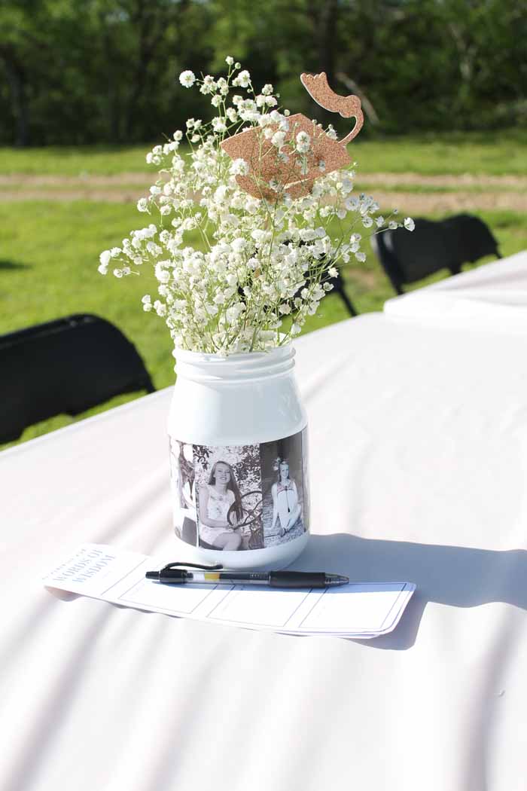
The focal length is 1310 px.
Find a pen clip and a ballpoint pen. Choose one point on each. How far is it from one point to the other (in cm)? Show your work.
Pen clip: pixel (191, 566), depth ≈ 94.6 cm
Ballpoint pen: pixel (242, 578), depth ≈ 92.8 cm
Offset across the image ≈ 3.8 cm
Depth offset = 94.6 - 92.8 = 1.8 cm
Total distance = √(offset across the image² + depth offset²) = √(3.8² + 1.8²) = 4.2 cm
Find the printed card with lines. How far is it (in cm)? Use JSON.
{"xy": [233, 601], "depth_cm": 91.3}
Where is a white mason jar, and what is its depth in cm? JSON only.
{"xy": [238, 459], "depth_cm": 91.8}
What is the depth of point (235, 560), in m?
0.939
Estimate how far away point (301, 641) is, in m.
0.870
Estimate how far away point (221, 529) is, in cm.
93.2
